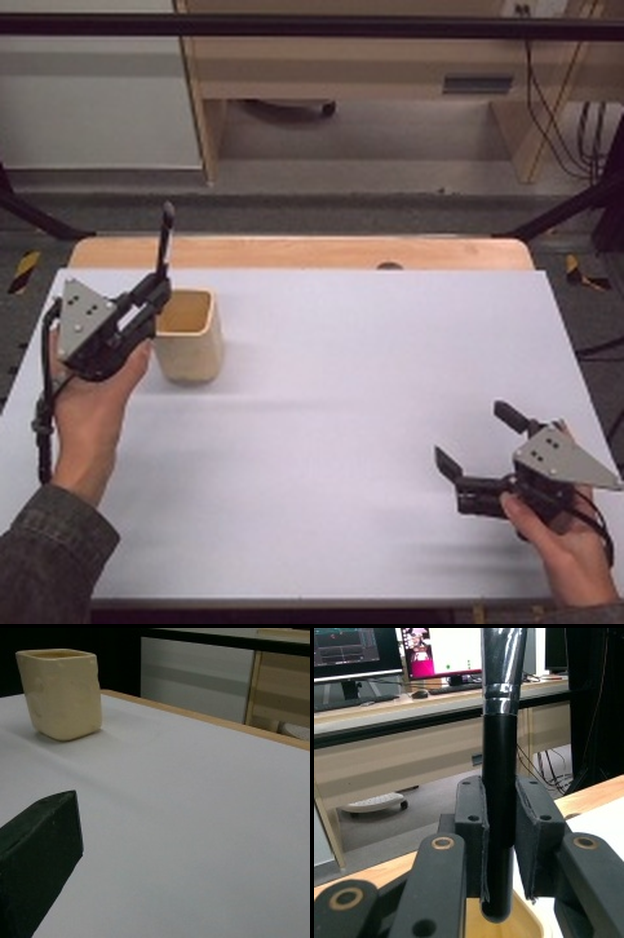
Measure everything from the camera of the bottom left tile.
The breadth of the cup at (62, 691) is about 4 in.
The longest side of the cup at (62, 691) is approximately 5 in.
The camera sees the cup at (62, 691) at a depth of 14 in.
